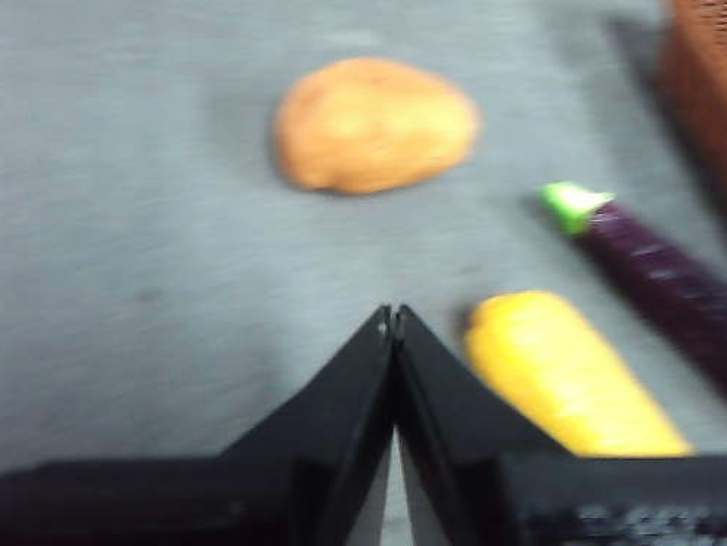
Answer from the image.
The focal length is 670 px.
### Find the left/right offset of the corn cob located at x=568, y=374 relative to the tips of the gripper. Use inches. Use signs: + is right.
+3

